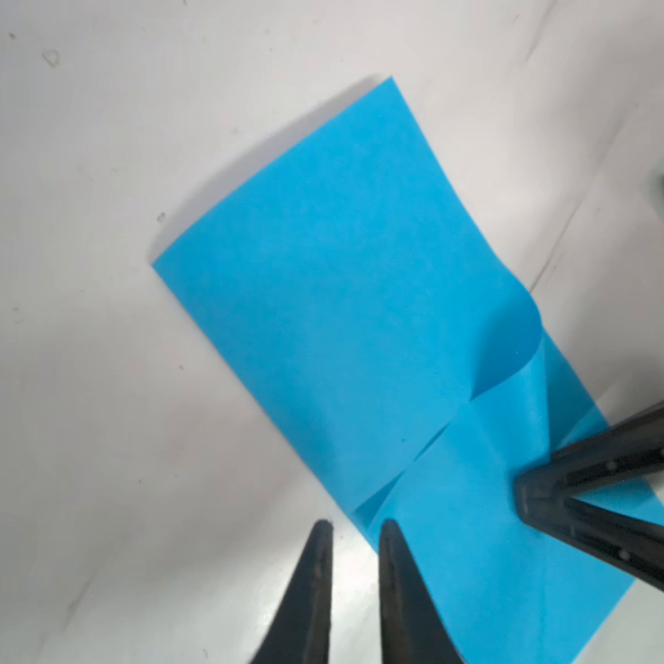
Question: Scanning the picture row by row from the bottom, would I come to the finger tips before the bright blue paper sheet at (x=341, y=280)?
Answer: yes

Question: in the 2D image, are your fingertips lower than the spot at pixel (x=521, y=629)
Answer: no

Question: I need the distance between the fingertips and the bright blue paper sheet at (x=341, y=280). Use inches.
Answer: 2.9 inches

